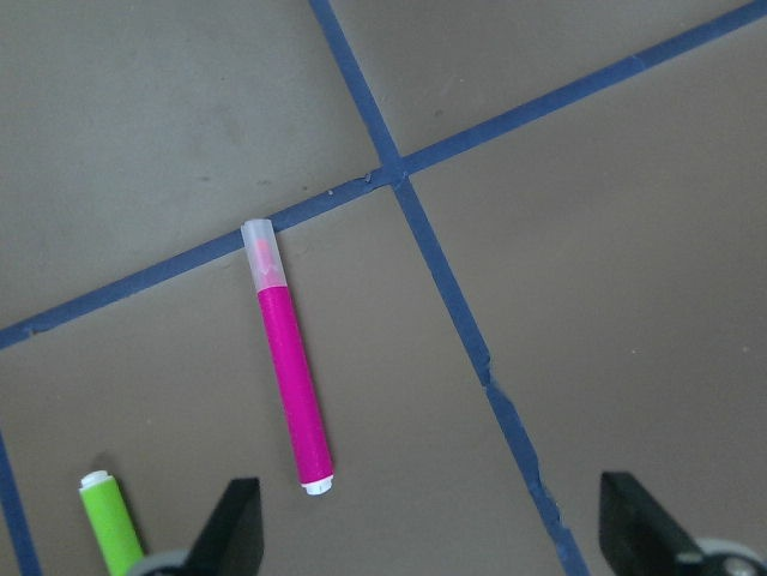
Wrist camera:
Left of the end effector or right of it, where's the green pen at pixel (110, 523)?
left
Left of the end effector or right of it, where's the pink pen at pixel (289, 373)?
left
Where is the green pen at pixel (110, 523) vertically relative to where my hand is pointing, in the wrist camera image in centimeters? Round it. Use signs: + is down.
6
